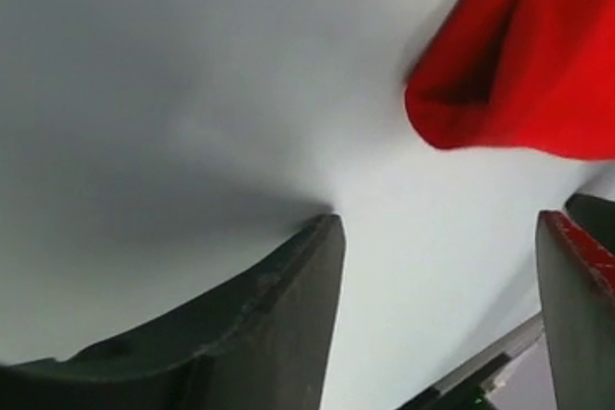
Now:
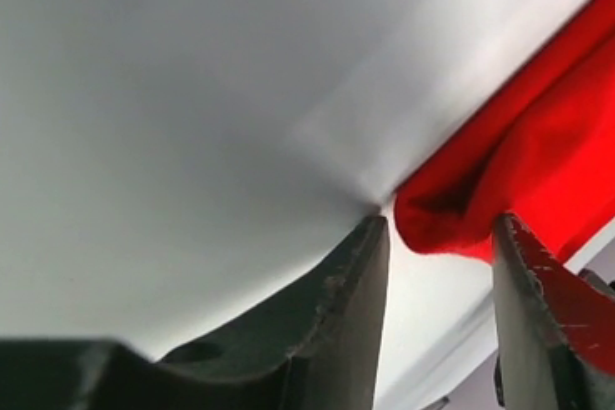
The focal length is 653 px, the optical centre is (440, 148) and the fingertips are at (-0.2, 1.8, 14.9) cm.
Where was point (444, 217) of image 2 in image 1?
[464, 109]
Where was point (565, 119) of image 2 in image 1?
out of view
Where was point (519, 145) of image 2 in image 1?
[532, 16]
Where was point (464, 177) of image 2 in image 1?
[478, 61]
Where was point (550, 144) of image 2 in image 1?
[570, 10]
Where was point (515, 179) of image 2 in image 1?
[538, 56]
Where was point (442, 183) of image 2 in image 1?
[453, 70]
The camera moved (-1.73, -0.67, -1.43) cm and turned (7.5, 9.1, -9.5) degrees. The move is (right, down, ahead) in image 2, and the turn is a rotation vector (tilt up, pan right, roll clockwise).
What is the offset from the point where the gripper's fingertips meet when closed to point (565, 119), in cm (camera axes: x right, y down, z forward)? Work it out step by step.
Same point in image 1: out of view, so can't triangulate
Depth: about 16.1 cm
Right of the camera = (x - centre x) * depth / focal length = (565 - 440) * 16.1 / 653 = 3.1 cm
Down from the camera = (y - centre y) * depth / focal length = (119 - 148) * 16.1 / 653 = -0.7 cm
Offset = (right, down, depth) - fingertips = (3.1, -0.7, 16.1) - (-0.2, 1.8, 14.9) = (3.3, -2.5, 1.2) cm
If I closed now, would that point be between the fingertips? no
